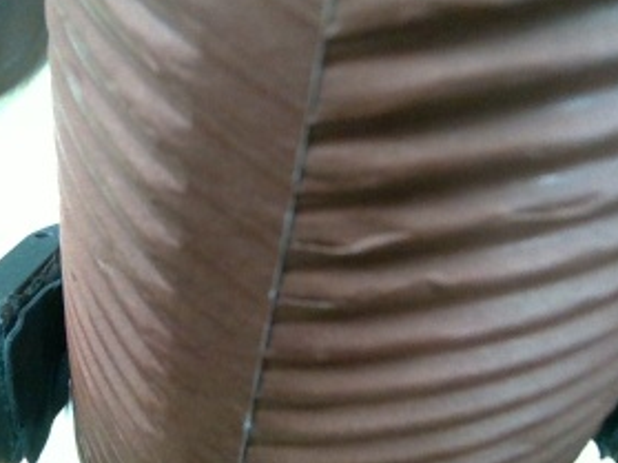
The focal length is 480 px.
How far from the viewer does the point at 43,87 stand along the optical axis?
0.188 m

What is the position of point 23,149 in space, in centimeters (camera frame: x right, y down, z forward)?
(-11.3, -3.3, 17.8)

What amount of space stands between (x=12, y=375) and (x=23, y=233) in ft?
0.410

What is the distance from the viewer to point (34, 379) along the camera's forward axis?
0.068m

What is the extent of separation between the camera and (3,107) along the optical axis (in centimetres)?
18.1

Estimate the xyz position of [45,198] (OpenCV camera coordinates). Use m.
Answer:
(-0.102, -0.013, 0.175)

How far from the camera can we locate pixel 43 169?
17.8cm

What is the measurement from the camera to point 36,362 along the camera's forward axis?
6.9 centimetres

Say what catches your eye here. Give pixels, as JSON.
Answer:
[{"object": "cup wall", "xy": [397, 247]}]

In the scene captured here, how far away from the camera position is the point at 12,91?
18.4 cm

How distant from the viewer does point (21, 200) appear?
17.2 cm

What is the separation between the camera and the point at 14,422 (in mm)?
65
